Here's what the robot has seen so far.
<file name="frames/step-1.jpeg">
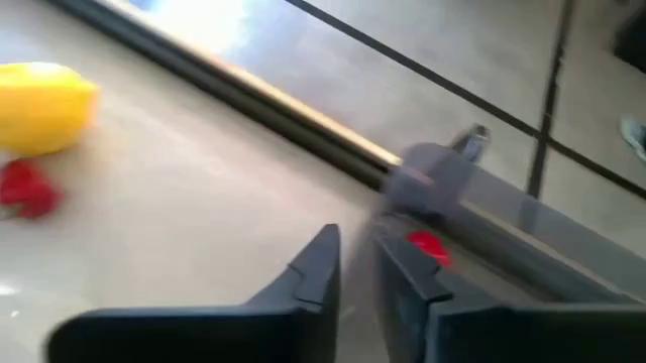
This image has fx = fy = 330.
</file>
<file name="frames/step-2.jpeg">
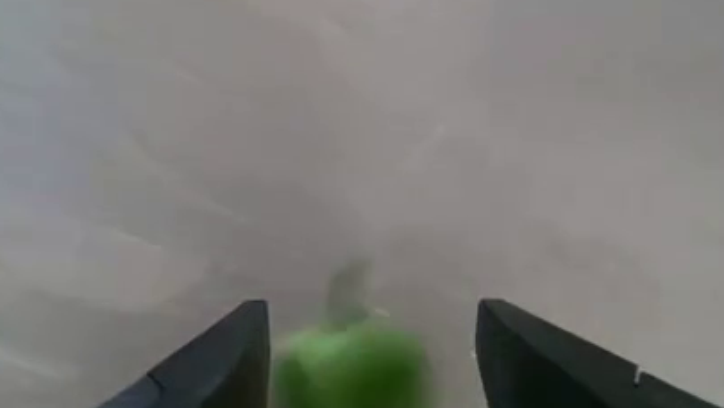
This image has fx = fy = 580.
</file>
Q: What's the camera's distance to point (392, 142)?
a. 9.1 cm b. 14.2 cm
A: b.
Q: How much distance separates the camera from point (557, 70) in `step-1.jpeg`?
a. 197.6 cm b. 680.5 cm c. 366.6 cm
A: a.
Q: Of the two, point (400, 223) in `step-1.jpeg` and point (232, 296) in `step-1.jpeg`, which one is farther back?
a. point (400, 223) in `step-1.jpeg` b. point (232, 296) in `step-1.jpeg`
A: a.
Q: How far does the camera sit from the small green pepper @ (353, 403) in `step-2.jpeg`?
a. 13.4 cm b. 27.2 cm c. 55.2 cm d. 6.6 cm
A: a.
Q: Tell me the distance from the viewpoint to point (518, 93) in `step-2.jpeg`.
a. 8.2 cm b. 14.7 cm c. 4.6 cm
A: b.
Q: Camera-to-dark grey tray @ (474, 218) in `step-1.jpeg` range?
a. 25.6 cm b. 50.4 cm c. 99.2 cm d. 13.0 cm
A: a.
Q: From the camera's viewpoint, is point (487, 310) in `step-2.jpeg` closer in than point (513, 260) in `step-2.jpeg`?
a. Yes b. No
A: a.
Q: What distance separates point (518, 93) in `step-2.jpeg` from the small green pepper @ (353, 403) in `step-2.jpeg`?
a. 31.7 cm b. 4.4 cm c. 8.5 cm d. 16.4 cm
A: c.
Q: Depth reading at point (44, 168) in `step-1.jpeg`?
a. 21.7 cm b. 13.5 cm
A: a.
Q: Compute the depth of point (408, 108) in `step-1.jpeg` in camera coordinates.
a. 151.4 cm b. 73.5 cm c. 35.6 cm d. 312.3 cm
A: a.
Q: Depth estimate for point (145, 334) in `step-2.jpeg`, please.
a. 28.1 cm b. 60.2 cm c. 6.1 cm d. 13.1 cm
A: d.
